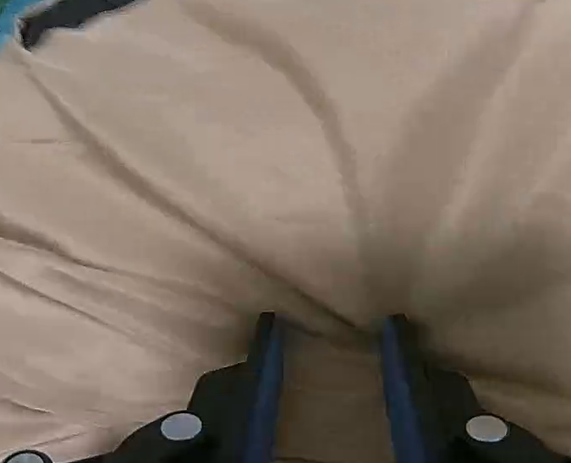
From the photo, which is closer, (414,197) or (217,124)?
(414,197)

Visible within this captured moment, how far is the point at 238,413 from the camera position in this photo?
0.083 m

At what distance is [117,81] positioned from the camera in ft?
0.504

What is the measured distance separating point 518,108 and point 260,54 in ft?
0.235

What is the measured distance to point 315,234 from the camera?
0.118m

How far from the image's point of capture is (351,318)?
0.114 m

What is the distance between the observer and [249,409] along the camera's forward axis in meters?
0.084

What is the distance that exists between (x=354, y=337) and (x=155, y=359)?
0.164 feet

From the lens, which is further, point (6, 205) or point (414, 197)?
point (6, 205)

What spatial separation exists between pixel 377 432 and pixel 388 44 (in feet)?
0.300

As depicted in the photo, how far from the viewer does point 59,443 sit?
12.8 cm

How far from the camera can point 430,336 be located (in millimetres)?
106

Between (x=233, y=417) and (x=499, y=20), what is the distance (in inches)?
4.11

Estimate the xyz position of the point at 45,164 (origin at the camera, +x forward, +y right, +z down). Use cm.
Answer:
(15.2, -7.6, -2.0)

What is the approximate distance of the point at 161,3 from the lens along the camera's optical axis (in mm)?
164

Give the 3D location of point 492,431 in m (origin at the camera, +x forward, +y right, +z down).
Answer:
(0.072, 0.031, 0.031)

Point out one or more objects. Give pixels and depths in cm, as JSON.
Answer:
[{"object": "jacket", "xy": [330, 91], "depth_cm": 12.6}]
